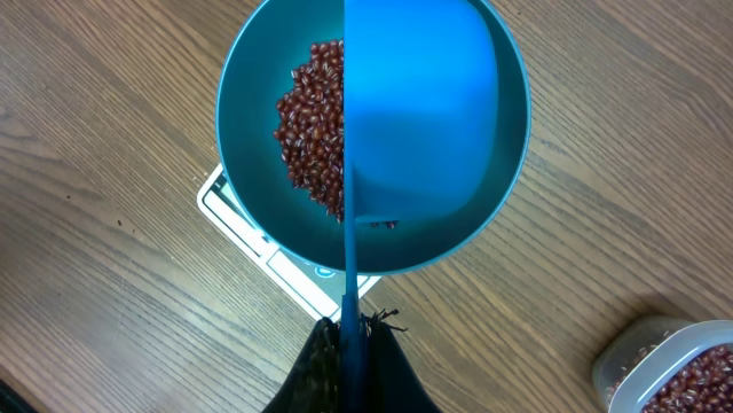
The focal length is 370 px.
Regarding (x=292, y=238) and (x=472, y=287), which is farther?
(x=472, y=287)

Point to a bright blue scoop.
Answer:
[423,115]

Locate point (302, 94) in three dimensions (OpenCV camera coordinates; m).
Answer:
(-0.040, -0.072, 0.244)

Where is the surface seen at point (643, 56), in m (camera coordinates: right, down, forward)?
(0.207, -0.109, 0.272)

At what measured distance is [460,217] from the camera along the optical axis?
211 mm

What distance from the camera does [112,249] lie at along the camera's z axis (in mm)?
328

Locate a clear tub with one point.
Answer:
[674, 367]

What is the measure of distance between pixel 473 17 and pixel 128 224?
316 mm

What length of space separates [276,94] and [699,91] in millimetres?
304

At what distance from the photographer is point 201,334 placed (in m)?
0.325

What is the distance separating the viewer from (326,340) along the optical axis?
8.0 centimetres

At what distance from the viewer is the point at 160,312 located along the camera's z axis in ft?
1.075

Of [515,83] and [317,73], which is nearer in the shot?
[515,83]

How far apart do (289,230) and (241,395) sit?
0.195 m

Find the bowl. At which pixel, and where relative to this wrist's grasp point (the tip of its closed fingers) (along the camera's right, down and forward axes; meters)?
(246, 137), offset (-0.070, -0.076, 0.130)

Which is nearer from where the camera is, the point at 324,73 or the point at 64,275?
the point at 324,73

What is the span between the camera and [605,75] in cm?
27.5

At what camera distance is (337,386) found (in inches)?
2.80

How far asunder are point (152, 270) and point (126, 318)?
0.174 ft

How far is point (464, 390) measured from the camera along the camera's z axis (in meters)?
0.305
